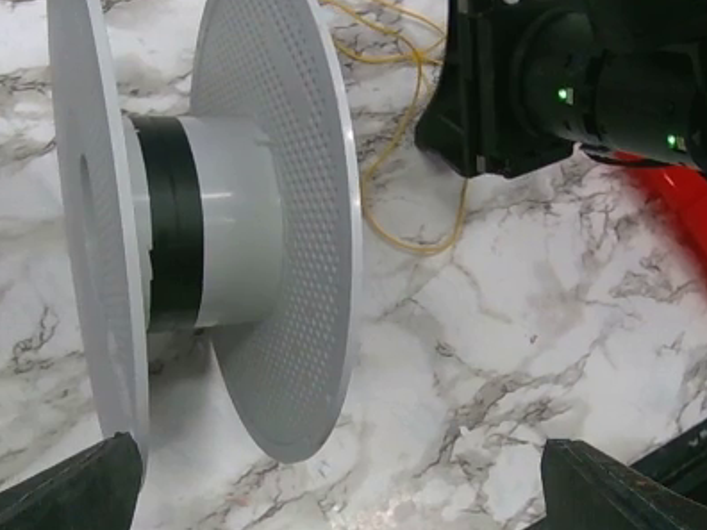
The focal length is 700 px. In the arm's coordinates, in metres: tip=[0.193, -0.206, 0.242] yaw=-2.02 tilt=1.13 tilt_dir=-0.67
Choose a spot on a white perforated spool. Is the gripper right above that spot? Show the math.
White perforated spool: at (268, 68)
Going straight down, the gripper lands at: (171, 492)
Offset right in the picture ≈ 0.000 m
Offset up in the picture ≈ 0.142 m
Picture right, in the arm's axes = (cos(yaw), sin(yaw)) = (cos(-2.02), sin(-2.02)) = (-0.434, -0.901)
Picture up, in the arm's axes = (-sin(yaw), cos(yaw)) = (0.901, -0.434)
Move = offset right × picture right + offset up × picture up = 0.000 × (-0.434, -0.901) + 0.142 × (0.901, -0.434) = (0.128, -0.062) m
Target = tip + move = (0.193, -0.206) + (0.128, -0.062) = (0.321, -0.268) m
Length of the move = √(0.128² + (-0.062)²) = 0.142 m
Lined up (within 0.02 m)? 0.142 ≥ 0.02, so no
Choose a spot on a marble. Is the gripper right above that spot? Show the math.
Marble: at (570, 322)
Going straight down, the gripper lands at: (171, 492)
Offset right in the picture ≈ 0.260 m
Offset up in the picture ≈ 0.119 m
Picture right, in the arm's axes = (cos(yaw), sin(yaw)) = (cos(-2.02), sin(-2.02)) = (-0.434, -0.901)
Picture up, in the arm's axes = (-sin(yaw), cos(yaw)) = (0.901, -0.434)
Move = offset right × picture right + offset up × picture up = 0.260 × (-0.434, -0.901) + 0.119 × (0.901, -0.434) = (-0.006, -0.286) m
Target = tip + move = (0.193, -0.206) + (-0.006, -0.286) = (0.187, -0.492) m
Length of the move = √((-0.006)² + (-0.286)²) = 0.286 m
Lined up (within 0.02 m)? 0.286 ≥ 0.02, so no
